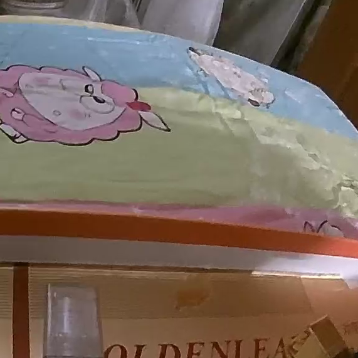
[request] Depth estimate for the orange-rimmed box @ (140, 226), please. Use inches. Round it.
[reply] 6 in from the camera.
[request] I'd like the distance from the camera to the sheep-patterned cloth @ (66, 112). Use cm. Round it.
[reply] Roughly 24 cm.
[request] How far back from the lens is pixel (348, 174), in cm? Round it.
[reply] 35 cm.
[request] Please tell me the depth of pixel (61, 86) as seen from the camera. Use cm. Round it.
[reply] About 26 cm from the camera.
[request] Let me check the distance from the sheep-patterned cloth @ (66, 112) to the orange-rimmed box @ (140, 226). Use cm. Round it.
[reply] They're about 13 cm apart.
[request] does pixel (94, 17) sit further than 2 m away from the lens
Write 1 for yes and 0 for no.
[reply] 0
